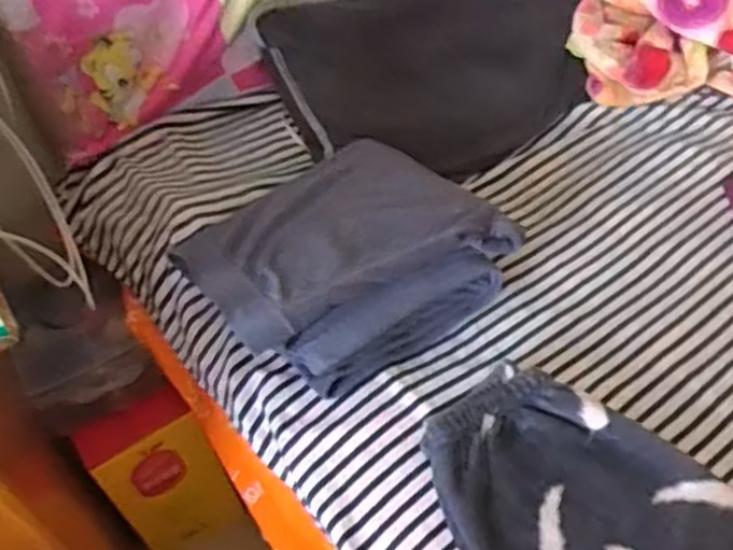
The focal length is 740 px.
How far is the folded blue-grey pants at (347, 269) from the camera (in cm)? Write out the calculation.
Edges: (235, 336), (481, 197)
Actual span ≈ 32.2 cm
Span in the image = √((481 − 235)² + (336 − 197)²) = 283 px
Depth = focal length × actual span ÷ span in the image = 740 × 32.2 ÷ 283 = 84.2 cm
